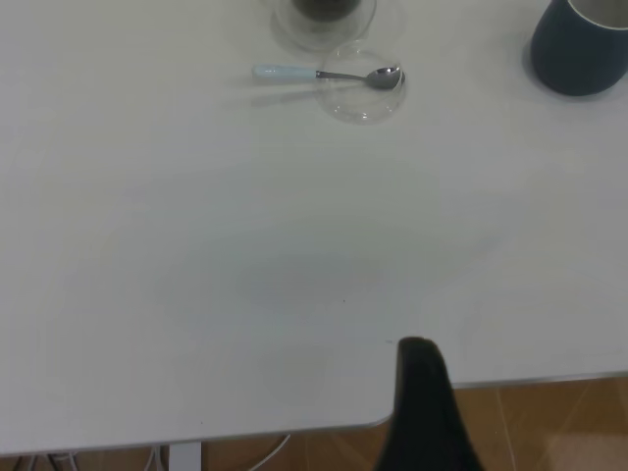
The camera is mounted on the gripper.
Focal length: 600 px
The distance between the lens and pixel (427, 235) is 52.4 centimetres.
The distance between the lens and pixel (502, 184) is 54.7 centimetres.
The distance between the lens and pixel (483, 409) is 146.3 centimetres.
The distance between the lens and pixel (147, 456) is 145.2 centimetres.
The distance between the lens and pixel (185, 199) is 53.4 centimetres.
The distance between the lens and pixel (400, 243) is 52.1 centimetres.
